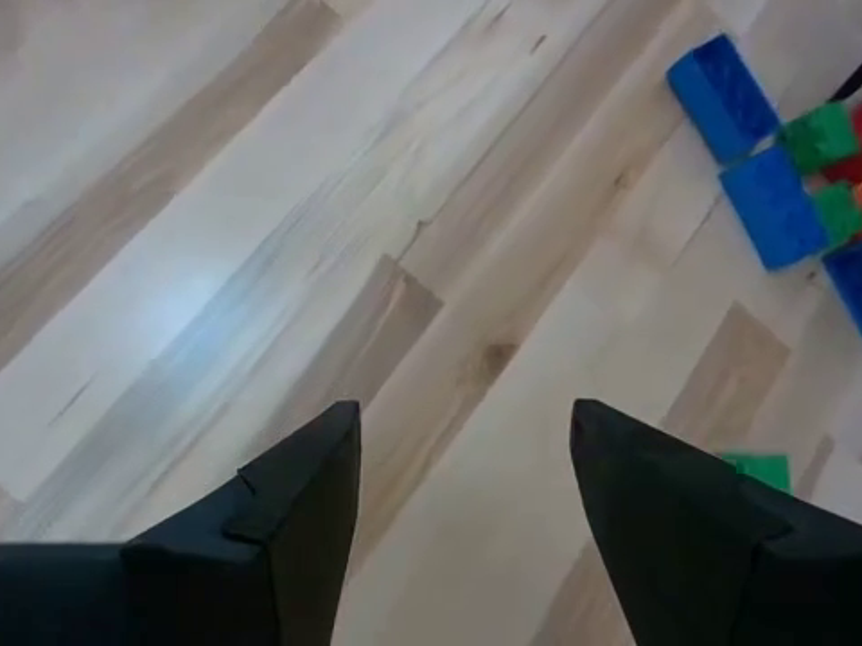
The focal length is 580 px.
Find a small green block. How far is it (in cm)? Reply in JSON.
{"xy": [819, 137], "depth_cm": 33.7}
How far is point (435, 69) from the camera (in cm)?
30.9
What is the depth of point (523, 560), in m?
0.283
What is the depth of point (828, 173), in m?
0.355
